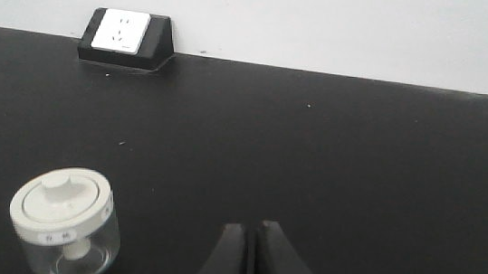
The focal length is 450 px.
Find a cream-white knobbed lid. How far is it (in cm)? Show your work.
Position in the image: (62, 204)
Opposite edges: (50, 171), (73, 241)
Size in pixels = sqrt((73 - 50)^2 + (241 - 171)^2) = 74 px
Actual size: about 6.2 cm
Depth = focal length * actual size / size in pixels = 450 * 6.2 / 74 = 37.7 cm
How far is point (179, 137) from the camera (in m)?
0.606
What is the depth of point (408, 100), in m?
0.713
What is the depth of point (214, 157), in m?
0.570
